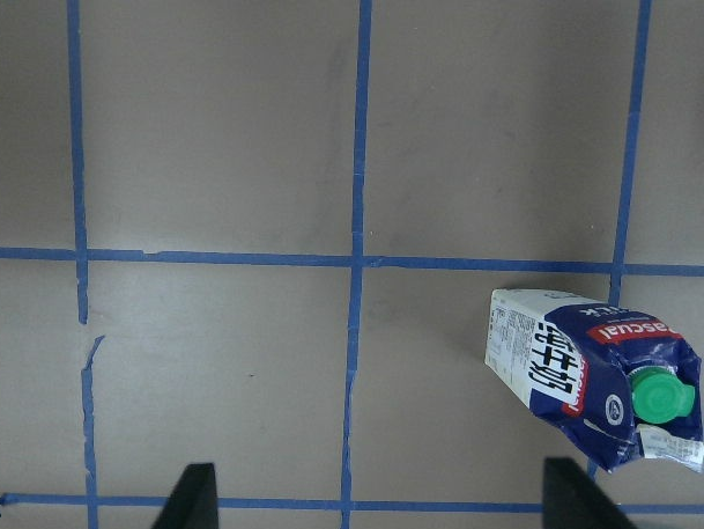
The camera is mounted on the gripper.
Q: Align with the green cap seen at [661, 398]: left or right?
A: right
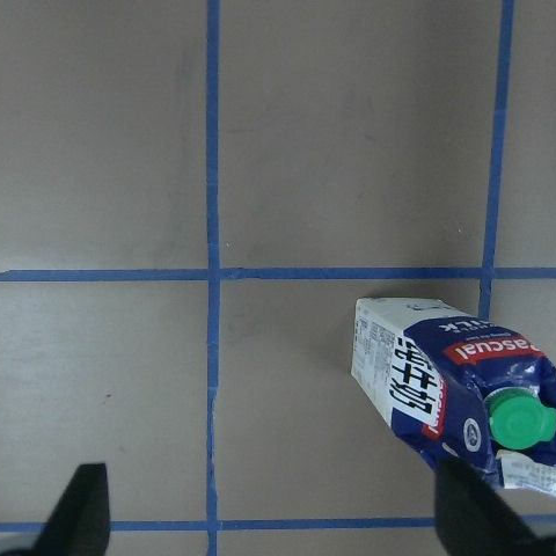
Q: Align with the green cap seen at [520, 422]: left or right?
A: right
